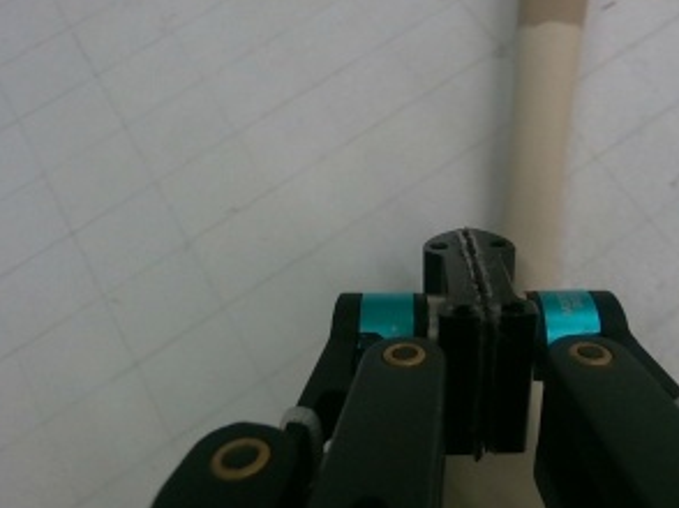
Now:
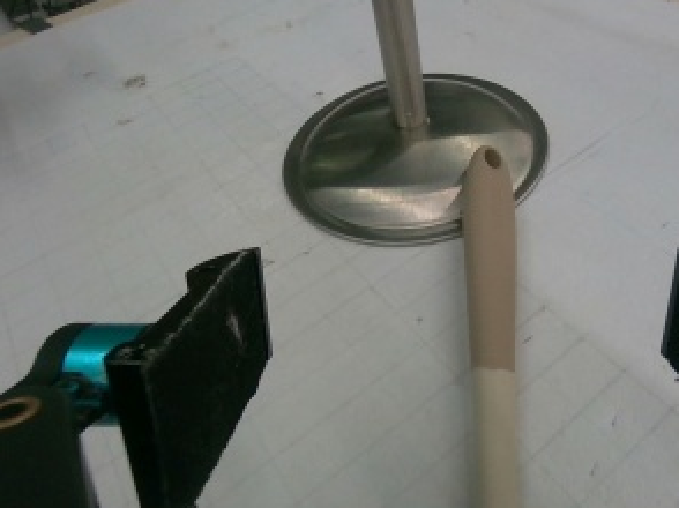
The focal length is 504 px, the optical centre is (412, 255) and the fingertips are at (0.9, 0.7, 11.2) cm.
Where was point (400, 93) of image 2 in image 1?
out of view
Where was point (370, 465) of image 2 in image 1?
[373, 148]
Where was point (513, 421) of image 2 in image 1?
[572, 106]
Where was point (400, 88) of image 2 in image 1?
out of view
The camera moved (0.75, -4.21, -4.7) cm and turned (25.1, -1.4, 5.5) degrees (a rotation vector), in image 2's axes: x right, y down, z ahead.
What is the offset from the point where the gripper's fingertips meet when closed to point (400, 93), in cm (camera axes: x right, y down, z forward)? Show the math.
Match in image 1: out of view, so can't triangulate
Estimated depth ≈ 25.1 cm
Right of the camera = (x - centre x) * depth / focal length = (400 - 412) * 25.1 / 504 = -0.6 cm
Down from the camera = (y - centre y) * depth / focal length = (93 - 255) * 25.1 / 504 = -8.1 cm
Offset = (right, down, depth) - fingertips = (-0.6, -8.1, 25.1) - (0.9, 0.7, 11.2) = (-1.5, -8.8, 13.9) cm
Between the fingers? no
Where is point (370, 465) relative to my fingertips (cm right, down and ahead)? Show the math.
Match in image 1: (373, 148)
Lens distortion: small
With the camera's turn undone = (373, 148) rotated by (-25.1, 1.4, -5.5) degrees = (386, 376)
Shift in y = 376 - 465 = -89 px
Pixels from centre = 376 - 255 = 121 px
Depth = (focal length * move down - pixels from centre * move ahead) / shift = (504 * (-4.21) - 121 * (-4.7)) / (-89) = (-2121.84 - (-568.7)) / (-89) = -1553.14 / (-89) = 17.5 cm
Right of the camera = (x - centre x) * depth / focal length = (370 - 412) * 17.5 / 504 = -1.5 cm
Down from the camera = (y - centre y) * depth / focal length = (465 - 255) * 17.5 / 504 = 7.3 cm
Offset = (right, down, depth) - fingertips = (-1.5, 7.3, 17.5) - (0.9, 0.7, 11.2) = (-2.4, 6.6, 6.3) cm
Between the fingers? no
